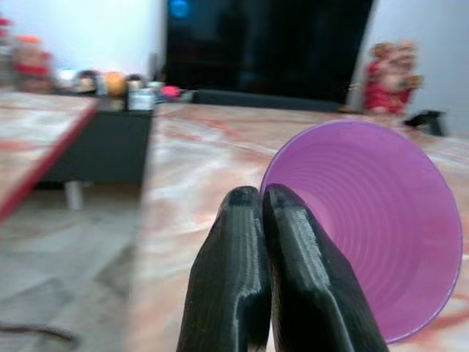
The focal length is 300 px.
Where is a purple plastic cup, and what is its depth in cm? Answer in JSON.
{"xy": [374, 190], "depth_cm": 13.7}
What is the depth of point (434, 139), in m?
0.802
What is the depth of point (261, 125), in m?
0.726
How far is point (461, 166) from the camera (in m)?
0.599
